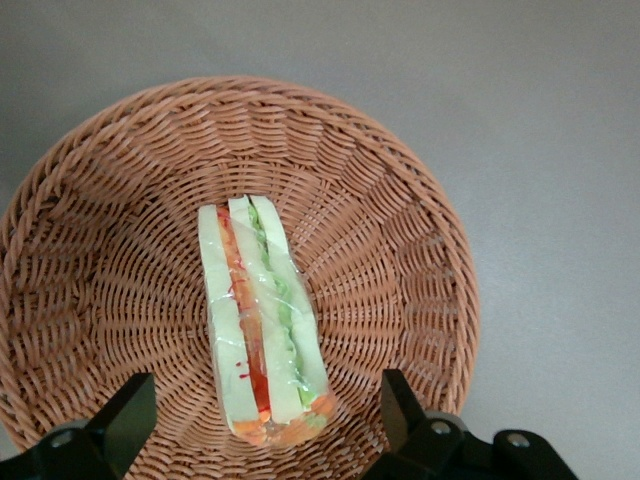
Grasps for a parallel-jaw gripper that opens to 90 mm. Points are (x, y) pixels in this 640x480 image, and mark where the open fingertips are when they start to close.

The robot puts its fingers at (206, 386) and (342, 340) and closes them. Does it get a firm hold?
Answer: Yes

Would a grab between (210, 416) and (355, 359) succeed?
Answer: Yes

